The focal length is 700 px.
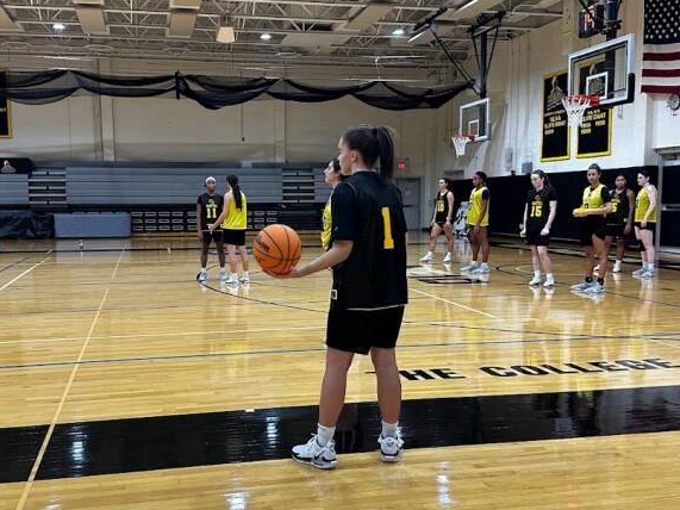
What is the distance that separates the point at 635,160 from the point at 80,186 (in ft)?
52.9

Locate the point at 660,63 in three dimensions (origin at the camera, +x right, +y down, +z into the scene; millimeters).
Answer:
(6620, -3952, 15249)

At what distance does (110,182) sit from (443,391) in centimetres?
1993

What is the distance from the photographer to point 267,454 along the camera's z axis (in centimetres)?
339

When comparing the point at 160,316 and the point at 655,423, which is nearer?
the point at 655,423

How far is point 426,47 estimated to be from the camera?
74.3 ft

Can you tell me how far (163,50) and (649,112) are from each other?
1422 cm

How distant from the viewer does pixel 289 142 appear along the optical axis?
80.9 feet

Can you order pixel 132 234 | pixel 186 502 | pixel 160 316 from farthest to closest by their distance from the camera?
1. pixel 132 234
2. pixel 160 316
3. pixel 186 502

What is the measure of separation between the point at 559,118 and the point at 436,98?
326 cm

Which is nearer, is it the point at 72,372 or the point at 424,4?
the point at 72,372

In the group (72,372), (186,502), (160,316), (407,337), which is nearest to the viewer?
(186,502)

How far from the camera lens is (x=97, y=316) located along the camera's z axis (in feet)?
24.8

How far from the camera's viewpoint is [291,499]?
113 inches

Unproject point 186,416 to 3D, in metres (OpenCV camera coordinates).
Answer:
(-0.89, 0.93, 3.97)

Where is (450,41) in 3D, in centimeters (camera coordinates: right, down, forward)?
(328, -639, 2159)

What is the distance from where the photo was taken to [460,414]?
409 cm

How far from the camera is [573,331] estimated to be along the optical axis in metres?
6.63

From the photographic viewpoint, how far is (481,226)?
37.9 ft

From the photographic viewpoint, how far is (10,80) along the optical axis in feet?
59.1

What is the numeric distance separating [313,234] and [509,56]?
8.24 meters

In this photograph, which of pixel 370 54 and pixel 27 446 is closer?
pixel 27 446

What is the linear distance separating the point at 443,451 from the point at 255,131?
21.7 m
